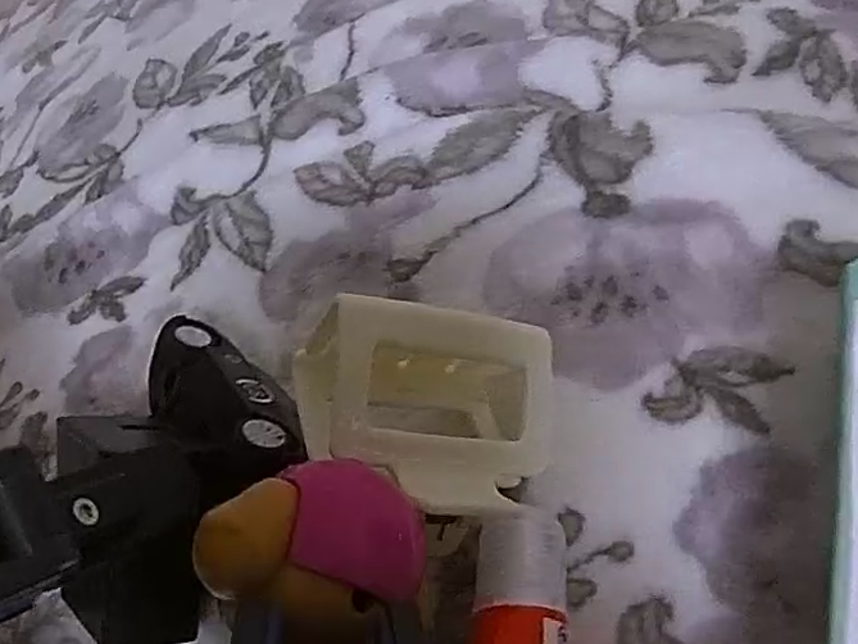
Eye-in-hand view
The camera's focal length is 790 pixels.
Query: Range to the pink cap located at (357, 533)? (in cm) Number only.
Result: 13.0
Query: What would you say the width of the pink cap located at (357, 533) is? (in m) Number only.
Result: 0.023
